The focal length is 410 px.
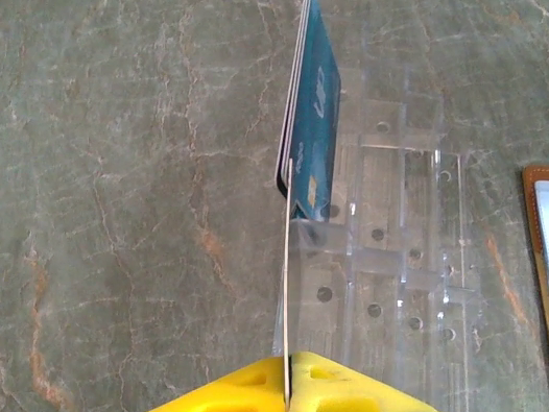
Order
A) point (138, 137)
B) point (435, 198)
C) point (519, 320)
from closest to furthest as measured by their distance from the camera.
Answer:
1. point (519, 320)
2. point (435, 198)
3. point (138, 137)

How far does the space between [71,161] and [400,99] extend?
8.77 inches

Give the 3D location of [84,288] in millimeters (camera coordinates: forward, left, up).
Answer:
(235, 108, -47)

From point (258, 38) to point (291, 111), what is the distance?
0.643 ft

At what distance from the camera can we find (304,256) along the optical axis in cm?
23.9

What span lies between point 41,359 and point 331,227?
176 millimetres

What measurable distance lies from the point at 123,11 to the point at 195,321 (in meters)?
0.24

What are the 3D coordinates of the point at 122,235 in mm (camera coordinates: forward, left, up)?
(248, 91, -18)

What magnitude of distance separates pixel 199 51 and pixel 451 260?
225 millimetres

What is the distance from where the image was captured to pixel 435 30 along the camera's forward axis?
0.31 metres

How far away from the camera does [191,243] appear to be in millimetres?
245

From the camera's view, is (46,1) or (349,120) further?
(46,1)

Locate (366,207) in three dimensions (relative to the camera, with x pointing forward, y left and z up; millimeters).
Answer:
(251, -57, -1)

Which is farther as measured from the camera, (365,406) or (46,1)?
(46,1)

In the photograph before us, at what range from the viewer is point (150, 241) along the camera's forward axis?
0.806ft

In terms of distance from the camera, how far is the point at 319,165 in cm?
16.3

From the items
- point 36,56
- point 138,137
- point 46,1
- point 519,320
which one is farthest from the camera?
point 46,1

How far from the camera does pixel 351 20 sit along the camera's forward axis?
31.5 centimetres

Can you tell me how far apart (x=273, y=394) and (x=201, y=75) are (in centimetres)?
26.2

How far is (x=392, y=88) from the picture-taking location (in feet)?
0.94

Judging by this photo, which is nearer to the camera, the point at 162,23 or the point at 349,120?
the point at 349,120

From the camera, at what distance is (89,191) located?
0.26 metres

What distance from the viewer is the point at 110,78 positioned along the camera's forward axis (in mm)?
297
